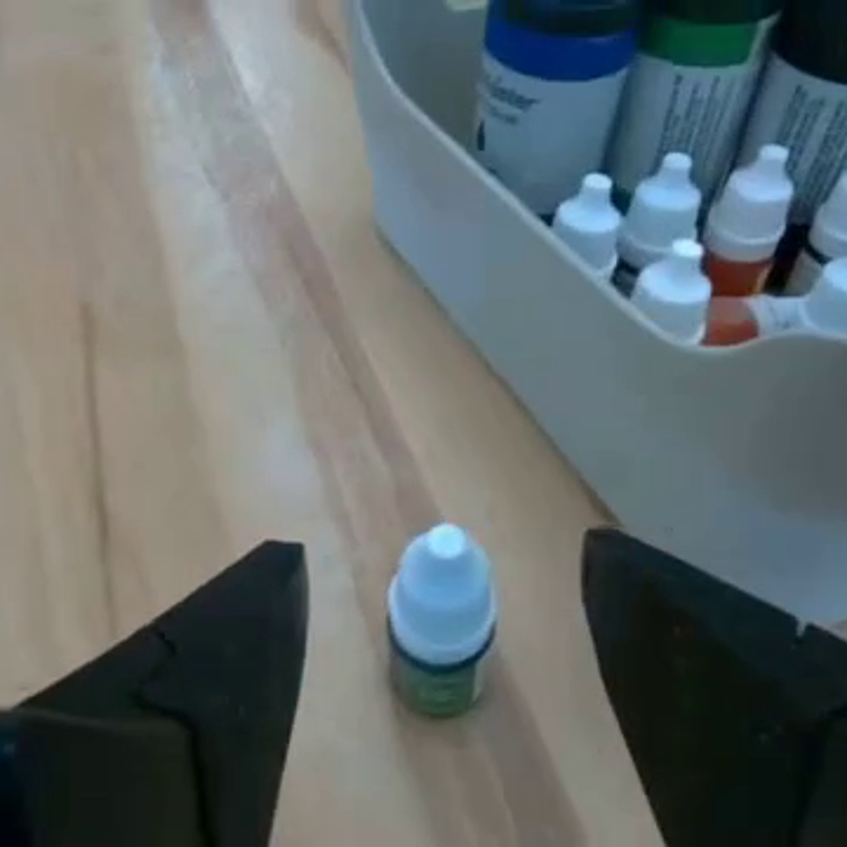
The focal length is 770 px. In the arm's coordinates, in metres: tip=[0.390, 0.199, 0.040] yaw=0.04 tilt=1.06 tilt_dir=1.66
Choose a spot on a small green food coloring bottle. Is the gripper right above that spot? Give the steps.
Small green food coloring bottle: at (441, 622)
Going straight down, the gripper lands at: (450, 602)
Offset right in the picture ~ -0.002 m
Offset up in the picture ~ -0.002 m
Picture right, in the arm's axes = (cos(yaw), sin(yaw)) = (cos(0.04), sin(0.04)) = (0.999, 0.040)
Picture up, in the arm's axes = (-sin(yaw), cos(yaw)) = (-0.040, 0.999)
Move = offset right * picture right + offset up * picture up = -0.002 * (0.999, 0.040) + (-0.002) * (-0.040, 0.999) = (-0.002, -0.002) m
Goal = tip + move = (0.390, 0.199) + (-0.002, -0.002) = (0.388, 0.197) m
Length of the move = sqrt((-0.002)**2 + (-0.002)**2) = 0.003 m
Lined up (within 0.02 m)? 0.003 < 0.02, so yes
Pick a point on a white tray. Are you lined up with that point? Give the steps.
White tray: at (749, 448)
Going straight down, the gripper lands at: (450, 602)
Offset right in the picture ~ 0.049 m
Offset up in the picture ~ 0.020 m
Picture right, in the arm's axes = (cos(yaw), sin(yaw)) = (cos(0.04), sin(0.04)) = (0.999, 0.040)
Picture up, in the arm's axes = (-sin(yaw), cos(yaw)) = (-0.040, 0.999)
Move = offset right * picture right + offset up * picture up = 0.049 * (0.999, 0.040) + 0.020 * (-0.040, 0.999) = (0.048, 0.022) m
Goal = tip + move = (0.390, 0.199) + (0.048, 0.022) = (0.438, 0.221) m
Length of the move = sqrt(0.048**2 + 0.022**2) = 0.053 m
Lined up (within 0.02 m)? 0.053 >= 0.02, so no
